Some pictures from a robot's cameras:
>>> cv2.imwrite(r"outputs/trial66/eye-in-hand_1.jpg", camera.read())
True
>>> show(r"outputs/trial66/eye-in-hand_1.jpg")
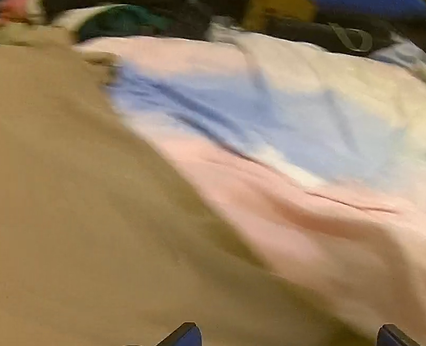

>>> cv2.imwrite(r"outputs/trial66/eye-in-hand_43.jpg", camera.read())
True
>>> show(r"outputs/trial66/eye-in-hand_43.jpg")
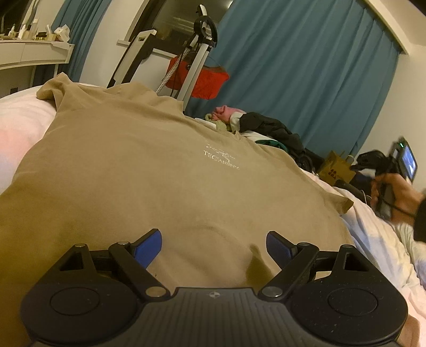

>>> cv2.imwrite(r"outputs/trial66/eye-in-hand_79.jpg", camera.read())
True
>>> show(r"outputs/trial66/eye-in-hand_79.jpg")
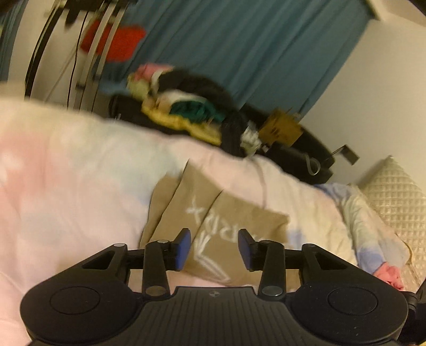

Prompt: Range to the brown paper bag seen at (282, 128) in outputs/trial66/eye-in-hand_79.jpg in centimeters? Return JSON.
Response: {"value_cm": 145.4}

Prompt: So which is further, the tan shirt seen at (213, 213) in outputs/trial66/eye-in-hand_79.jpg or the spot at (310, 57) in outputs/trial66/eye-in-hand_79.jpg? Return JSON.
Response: {"value": "spot at (310, 57) in outputs/trial66/eye-in-hand_79.jpg"}

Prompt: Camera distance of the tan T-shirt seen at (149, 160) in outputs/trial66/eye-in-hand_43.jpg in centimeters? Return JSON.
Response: {"value_cm": 21.4}

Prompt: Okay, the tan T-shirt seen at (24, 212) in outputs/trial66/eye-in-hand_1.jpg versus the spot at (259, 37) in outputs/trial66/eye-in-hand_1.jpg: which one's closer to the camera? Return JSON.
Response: {"value": "tan T-shirt seen at (24, 212) in outputs/trial66/eye-in-hand_1.jpg"}

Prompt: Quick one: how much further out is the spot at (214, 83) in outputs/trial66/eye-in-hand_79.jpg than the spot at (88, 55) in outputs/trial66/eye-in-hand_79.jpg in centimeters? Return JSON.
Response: {"value_cm": 45.9}

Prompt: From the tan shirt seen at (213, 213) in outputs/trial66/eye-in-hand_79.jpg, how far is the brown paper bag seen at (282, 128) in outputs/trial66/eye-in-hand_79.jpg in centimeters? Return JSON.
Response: {"value_cm": 136.5}

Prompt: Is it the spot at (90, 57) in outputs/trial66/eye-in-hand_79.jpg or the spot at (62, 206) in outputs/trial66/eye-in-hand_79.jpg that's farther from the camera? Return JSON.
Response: {"value": "spot at (90, 57) in outputs/trial66/eye-in-hand_79.jpg"}

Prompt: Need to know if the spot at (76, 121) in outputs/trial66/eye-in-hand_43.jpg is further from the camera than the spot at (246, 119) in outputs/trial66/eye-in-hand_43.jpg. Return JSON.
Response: {"value": false}

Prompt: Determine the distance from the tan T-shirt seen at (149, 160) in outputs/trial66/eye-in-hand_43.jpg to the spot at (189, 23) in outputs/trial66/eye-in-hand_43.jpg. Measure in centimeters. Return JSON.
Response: {"value_cm": 162.1}

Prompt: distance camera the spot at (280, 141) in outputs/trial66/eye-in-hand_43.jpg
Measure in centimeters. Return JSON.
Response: {"value_cm": 114.9}

